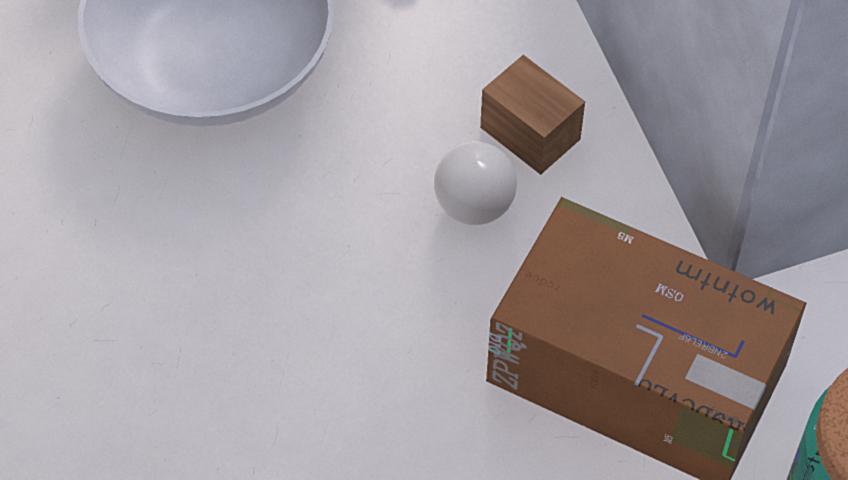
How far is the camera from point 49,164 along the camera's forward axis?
1.082 metres

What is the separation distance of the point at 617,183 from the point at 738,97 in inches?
5.78

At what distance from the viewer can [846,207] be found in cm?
101.8

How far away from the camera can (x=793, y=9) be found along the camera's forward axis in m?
0.857

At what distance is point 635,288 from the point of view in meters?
0.970

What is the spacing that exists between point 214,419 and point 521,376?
0.152 metres

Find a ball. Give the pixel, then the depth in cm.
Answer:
(475,183), 103.0 cm

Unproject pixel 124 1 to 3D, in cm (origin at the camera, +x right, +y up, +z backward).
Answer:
(-16.3, 13.0, -111.7)

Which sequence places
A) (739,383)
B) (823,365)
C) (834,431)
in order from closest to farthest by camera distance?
(834,431)
(739,383)
(823,365)

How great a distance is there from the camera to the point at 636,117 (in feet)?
3.605

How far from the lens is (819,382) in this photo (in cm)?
101.6

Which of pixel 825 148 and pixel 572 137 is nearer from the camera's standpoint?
pixel 825 148

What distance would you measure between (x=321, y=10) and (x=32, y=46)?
0.532 feet

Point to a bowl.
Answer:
(204, 54)

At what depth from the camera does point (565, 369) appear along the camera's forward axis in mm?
965

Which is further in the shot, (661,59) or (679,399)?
(661,59)

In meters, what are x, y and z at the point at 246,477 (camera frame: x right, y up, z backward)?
(-0.085, -0.114, -0.987)

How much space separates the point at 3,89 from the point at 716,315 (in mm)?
410

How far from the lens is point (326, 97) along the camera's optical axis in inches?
43.55
